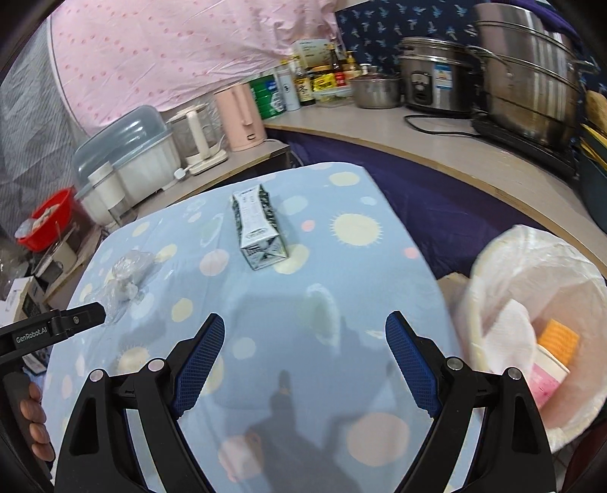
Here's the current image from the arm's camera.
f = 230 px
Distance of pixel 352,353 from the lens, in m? 0.189
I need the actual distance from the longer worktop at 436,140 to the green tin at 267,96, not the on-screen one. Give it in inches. 26.4
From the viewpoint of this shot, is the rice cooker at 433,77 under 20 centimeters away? no
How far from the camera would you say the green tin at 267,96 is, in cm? 76.0
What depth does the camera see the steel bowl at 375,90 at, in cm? 60.1
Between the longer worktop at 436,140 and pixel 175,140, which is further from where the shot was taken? pixel 175,140
